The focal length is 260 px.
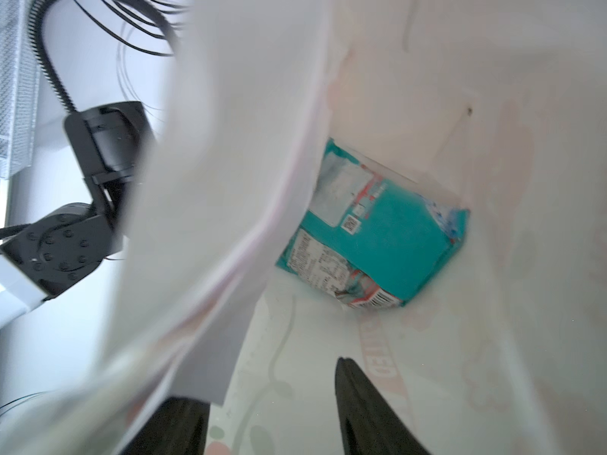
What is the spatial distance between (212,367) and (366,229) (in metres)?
0.150

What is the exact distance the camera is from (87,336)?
1.644ft

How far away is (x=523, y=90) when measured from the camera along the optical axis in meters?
0.199

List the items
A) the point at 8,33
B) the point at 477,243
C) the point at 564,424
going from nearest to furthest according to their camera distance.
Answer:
the point at 564,424 < the point at 477,243 < the point at 8,33

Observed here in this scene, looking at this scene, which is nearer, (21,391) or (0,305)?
(0,305)

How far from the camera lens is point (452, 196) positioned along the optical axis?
22.0cm

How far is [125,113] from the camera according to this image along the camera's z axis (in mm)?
210

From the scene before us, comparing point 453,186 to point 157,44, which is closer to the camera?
point 453,186

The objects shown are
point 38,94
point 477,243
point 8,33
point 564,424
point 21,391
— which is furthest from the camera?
point 21,391

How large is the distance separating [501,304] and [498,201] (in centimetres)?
6.5

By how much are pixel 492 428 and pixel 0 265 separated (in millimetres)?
368

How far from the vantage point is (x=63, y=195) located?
39.3 centimetres

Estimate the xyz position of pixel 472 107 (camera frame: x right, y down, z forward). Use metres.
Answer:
(0.133, -0.090, 0.222)

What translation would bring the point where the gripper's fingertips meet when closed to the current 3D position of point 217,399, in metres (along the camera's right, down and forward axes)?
(-0.024, 0.015, 0.005)

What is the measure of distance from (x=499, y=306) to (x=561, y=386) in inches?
1.72

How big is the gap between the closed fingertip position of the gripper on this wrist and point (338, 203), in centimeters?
15.0

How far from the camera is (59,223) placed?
19.8 centimetres

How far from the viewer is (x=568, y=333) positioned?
16.1cm

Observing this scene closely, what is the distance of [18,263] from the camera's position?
18.3cm

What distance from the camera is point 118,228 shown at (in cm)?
21.9

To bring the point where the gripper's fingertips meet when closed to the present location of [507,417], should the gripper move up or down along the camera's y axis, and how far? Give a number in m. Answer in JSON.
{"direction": "down", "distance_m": 0.057}

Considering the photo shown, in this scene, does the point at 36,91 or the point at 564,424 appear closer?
the point at 564,424

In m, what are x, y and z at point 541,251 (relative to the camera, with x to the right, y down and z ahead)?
(0.144, 0.013, 0.175)

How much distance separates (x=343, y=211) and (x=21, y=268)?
273mm

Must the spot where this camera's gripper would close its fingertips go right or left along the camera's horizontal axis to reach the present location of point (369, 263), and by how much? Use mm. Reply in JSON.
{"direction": "right", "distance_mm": 61}

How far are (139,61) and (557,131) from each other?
0.516 meters

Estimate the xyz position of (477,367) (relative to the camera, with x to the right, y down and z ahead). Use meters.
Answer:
(0.114, 0.087, 0.187)
